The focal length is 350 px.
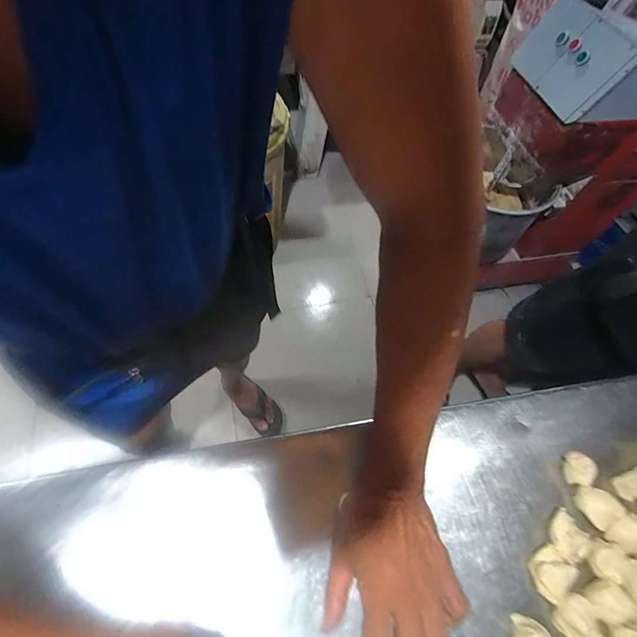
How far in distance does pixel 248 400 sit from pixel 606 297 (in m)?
0.870

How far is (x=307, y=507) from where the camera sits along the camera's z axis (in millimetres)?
344

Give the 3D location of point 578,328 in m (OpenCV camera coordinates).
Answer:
(0.453, 0.017, 0.616)

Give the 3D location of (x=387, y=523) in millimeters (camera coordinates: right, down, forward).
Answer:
(57, 170, 293)

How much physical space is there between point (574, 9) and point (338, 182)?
3.068 ft

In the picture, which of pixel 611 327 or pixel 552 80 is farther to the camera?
pixel 552 80

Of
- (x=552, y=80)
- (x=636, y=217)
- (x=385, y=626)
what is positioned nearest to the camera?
(x=385, y=626)

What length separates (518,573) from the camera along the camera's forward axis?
32.4 cm

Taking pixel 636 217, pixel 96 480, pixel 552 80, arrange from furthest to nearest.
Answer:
pixel 636 217 > pixel 552 80 > pixel 96 480

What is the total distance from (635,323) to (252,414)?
0.883 metres

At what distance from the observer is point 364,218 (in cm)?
154.5

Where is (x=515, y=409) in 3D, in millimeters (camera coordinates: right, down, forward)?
(223, 103, 401)

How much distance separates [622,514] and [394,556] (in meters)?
0.234

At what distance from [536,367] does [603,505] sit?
0.456 meters

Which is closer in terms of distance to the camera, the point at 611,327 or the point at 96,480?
the point at 96,480

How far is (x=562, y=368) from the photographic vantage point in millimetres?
684

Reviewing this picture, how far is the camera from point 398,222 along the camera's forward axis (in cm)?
23.4

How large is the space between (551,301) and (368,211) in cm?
98.3

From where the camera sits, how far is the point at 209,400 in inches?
44.82

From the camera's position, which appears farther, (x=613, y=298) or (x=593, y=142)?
(x=593, y=142)

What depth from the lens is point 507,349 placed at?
0.829 metres

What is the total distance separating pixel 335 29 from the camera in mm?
153

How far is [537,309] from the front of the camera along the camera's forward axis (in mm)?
714
